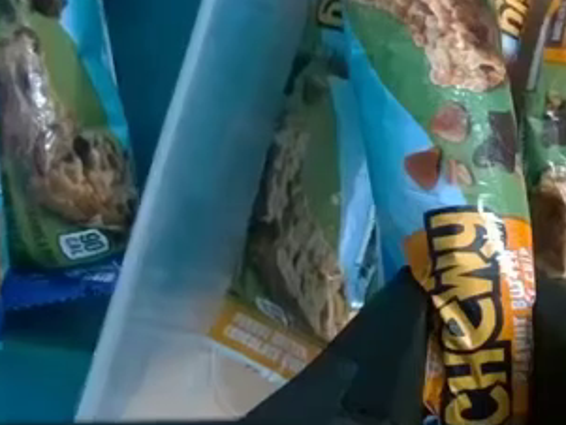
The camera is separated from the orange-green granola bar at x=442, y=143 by 0.089 m.
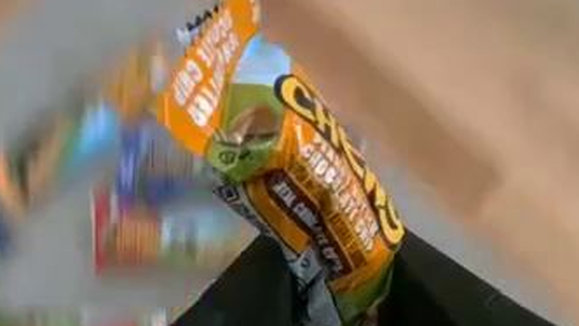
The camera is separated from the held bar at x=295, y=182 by 0.084 m.
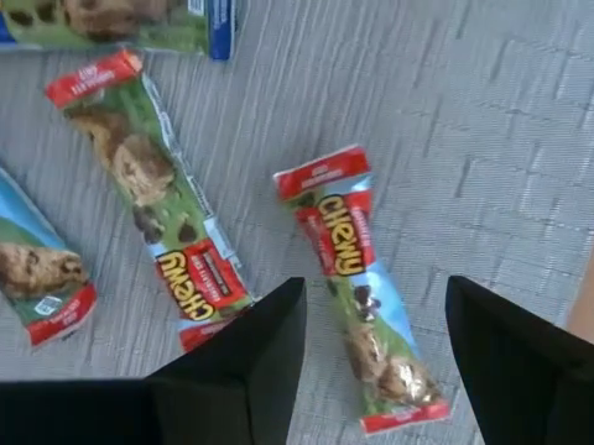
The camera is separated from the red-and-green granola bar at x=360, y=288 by 0.164 m.
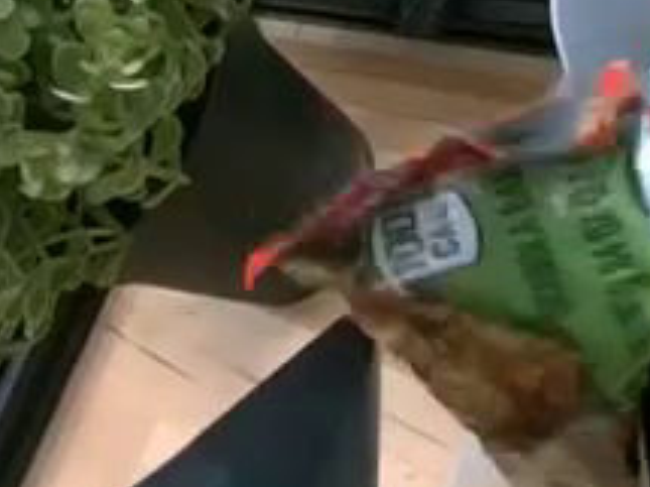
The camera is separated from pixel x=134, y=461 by 0.320 m.
